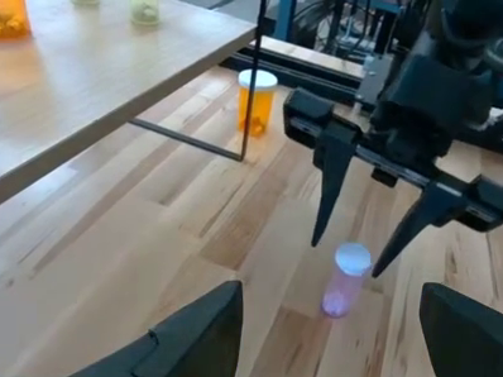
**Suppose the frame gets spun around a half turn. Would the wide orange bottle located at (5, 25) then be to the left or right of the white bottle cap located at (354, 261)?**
right

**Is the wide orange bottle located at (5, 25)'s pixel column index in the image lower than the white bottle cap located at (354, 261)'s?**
yes

